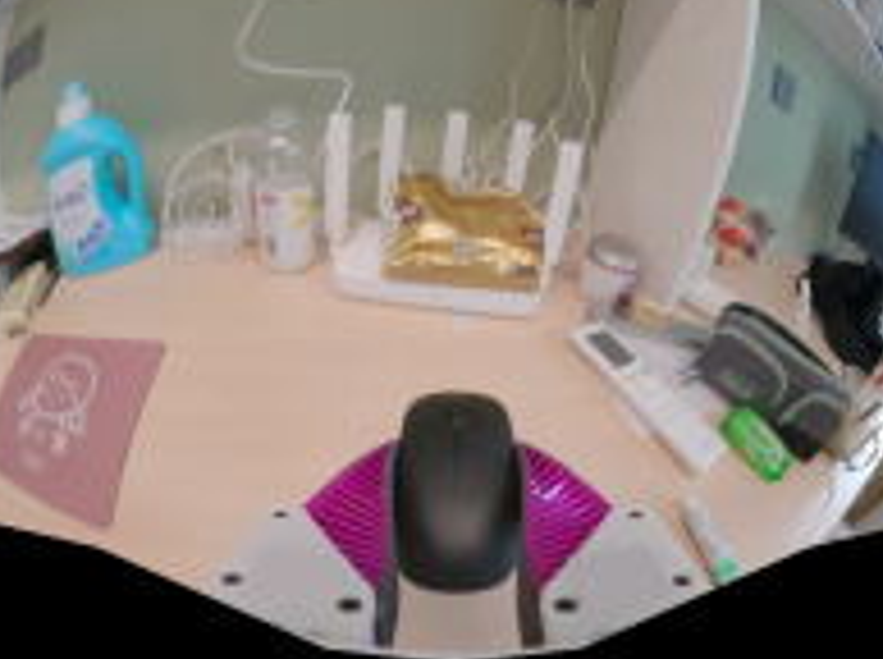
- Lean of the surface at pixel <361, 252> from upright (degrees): 87°
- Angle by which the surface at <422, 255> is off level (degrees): 54°
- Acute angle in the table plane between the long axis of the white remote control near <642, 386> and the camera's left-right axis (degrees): 58°
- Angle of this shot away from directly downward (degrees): 50°
